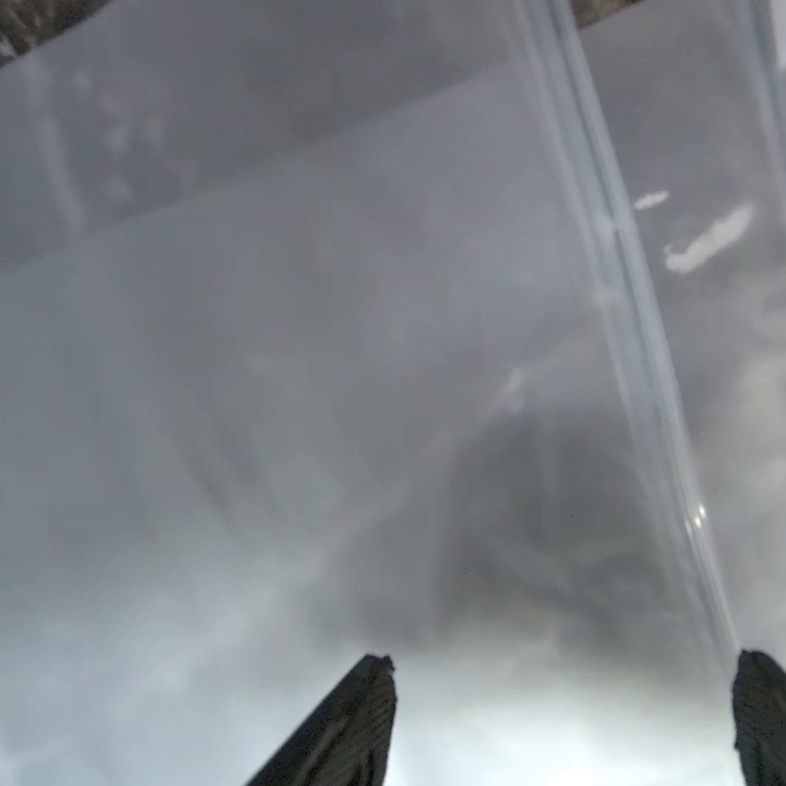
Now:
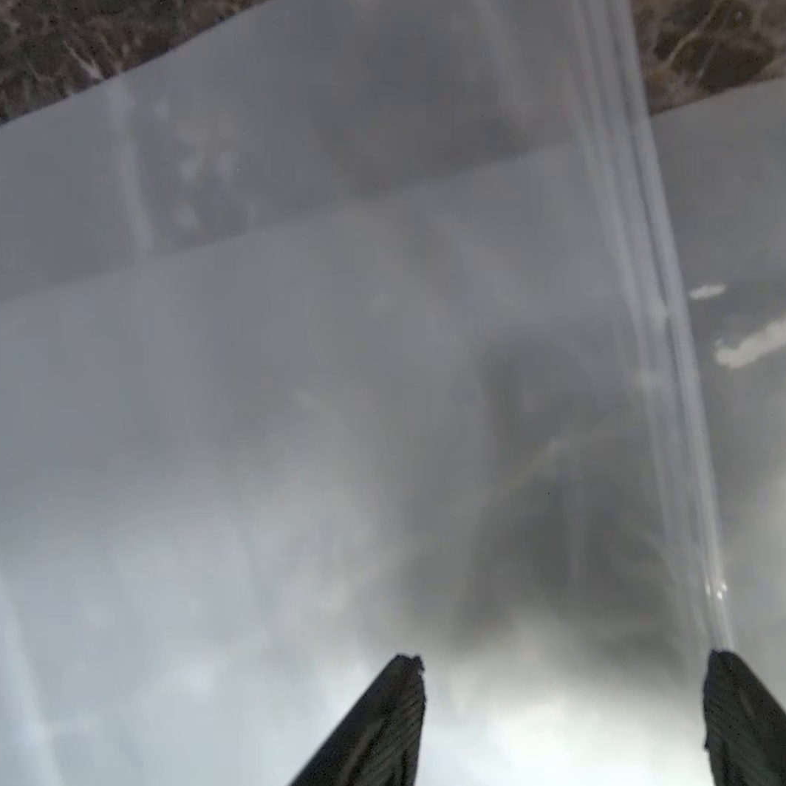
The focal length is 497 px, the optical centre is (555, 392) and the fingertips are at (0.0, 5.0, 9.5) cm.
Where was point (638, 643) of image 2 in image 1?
[619, 565]
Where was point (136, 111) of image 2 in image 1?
[54, 85]
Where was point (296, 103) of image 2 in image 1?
[221, 58]
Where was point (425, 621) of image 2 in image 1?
[403, 582]
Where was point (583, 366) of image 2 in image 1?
[538, 290]
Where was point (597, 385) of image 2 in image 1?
[553, 308]
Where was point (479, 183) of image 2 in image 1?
[415, 118]
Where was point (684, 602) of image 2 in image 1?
[659, 515]
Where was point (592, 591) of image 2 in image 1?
[568, 520]
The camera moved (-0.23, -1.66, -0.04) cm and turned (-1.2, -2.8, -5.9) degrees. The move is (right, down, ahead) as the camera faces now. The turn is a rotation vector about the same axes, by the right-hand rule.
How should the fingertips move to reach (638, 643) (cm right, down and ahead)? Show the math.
In image 1: (619, 565)
Lens distortion: small
Without the rotation = (619, 565) rotated by (1.2, 2.8, 5.9) degrees = (626, 561)
Parallax in y = 561 − 643 = -82 px
Pixels from centre = 561 − 392 = 169 px
Depth = (focal length × move down − pixels from centre × move ahead) ÷ parallax = (497 × (-1.66) − 169 × (-0.04)) ÷ (-82) = (-825.02 − (-6.76)) ÷ (-82) = -818.26 ÷ (-82) = 10.0 cm
Right of the camera ≈ 1.7 cm
Down from the camera ≈ 4.7 cm
Offset = (right, down, depth) − fingertips = (1.7, 4.7, 10.0) − (0.0, 5.0, 9.5) = (1.7, -0.3, 0.5) cm
Between the fingers? maybe
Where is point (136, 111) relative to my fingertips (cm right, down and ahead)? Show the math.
In image 1: (54, 85)
Lens distortion: small
Without the rotation = (54, 85) rotated by (1.2, 2.8, 5.9) degrees = (127, 37)
Parallax in y = 37 − 111 = -74 px
Pixels from centre = 37 − 392 = -355 px
Depth = (focal length × move down − pixels from centre × move ahead) ÷ parallax = (497 × (-1.66) − (-355) × (-0.04)) ÷ (-74) = (-825.02 − 14.2) ÷ (-74) = -839.22 ÷ (-74) = 11.3 cm
Right of the camera ≈ -9.6 cm
Down from the camera ≈ -6.0 cm
Offset = (right, down, depth) − fingertips = (-9.6, -6.0, 11.3) − (0.0, 5.0, 9.5) = (-9.6, -11.0, 1.8) cm
Between the fingers? no
